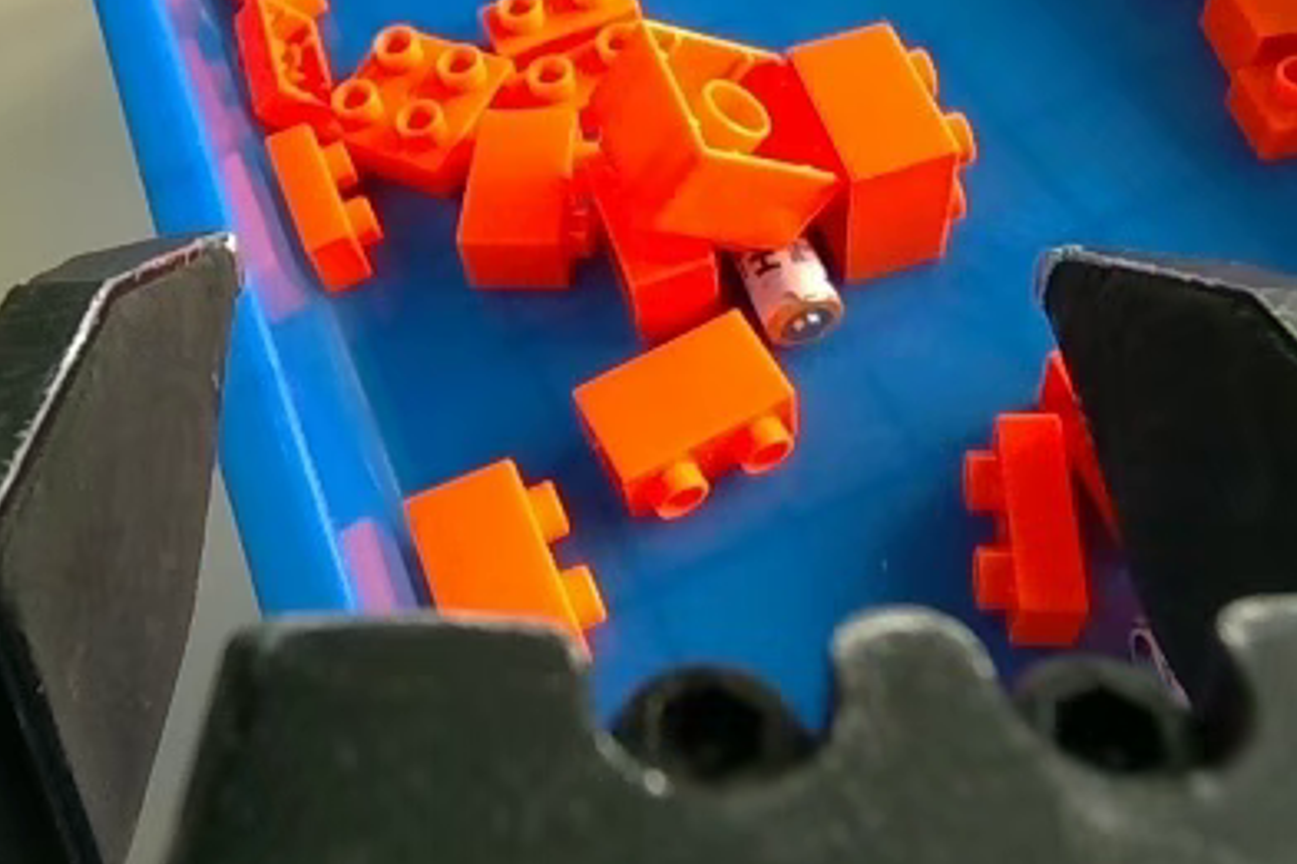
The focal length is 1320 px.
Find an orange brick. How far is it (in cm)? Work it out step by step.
Pixel: (696, 408)
Edges: (606, 462), (784, 374)
Size in pixels = √((784 - 606)² + (462 - 374)²) = 199 px
Actual size ≈ 3.0 cm
Distance from the camera = focal length × actual size / size in pixels = 1320 × 3.0 / 199 = 19.9 cm
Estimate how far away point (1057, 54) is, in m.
0.24
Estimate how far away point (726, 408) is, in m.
0.20
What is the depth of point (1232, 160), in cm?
22.1
